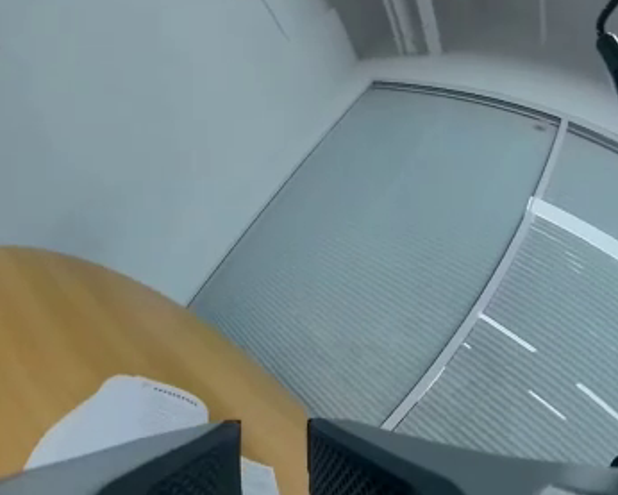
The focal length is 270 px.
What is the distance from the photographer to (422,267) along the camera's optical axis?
1.00 metres

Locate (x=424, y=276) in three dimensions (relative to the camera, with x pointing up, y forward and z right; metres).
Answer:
(-0.097, 0.975, 0.427)

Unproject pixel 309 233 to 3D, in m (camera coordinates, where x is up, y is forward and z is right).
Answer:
(0.068, 1.290, 0.005)

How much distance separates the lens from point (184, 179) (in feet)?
4.27

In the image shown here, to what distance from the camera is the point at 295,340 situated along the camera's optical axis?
1.03 meters

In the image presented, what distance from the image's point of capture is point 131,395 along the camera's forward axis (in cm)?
26.2

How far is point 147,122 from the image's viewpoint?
1.11 meters

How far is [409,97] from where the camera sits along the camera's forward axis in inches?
60.98

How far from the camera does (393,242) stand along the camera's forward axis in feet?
3.60

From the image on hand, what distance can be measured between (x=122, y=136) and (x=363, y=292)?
1260 mm

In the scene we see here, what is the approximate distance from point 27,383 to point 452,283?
1.11m

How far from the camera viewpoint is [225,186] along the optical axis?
4.823ft

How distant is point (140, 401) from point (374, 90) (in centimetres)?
202.1

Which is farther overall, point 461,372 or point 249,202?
point 249,202

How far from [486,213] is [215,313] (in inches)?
50.57

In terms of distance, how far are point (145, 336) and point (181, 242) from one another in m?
0.96

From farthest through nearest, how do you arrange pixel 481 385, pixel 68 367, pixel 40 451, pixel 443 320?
pixel 443 320 > pixel 481 385 > pixel 68 367 > pixel 40 451

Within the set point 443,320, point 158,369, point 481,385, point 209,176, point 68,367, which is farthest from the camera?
point 209,176

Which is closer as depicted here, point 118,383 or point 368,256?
point 118,383

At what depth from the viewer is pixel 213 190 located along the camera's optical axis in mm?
1425

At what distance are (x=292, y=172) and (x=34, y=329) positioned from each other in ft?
4.84

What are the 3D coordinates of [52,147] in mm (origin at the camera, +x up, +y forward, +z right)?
(481, 849, -1067)

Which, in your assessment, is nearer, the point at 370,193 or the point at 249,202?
the point at 370,193
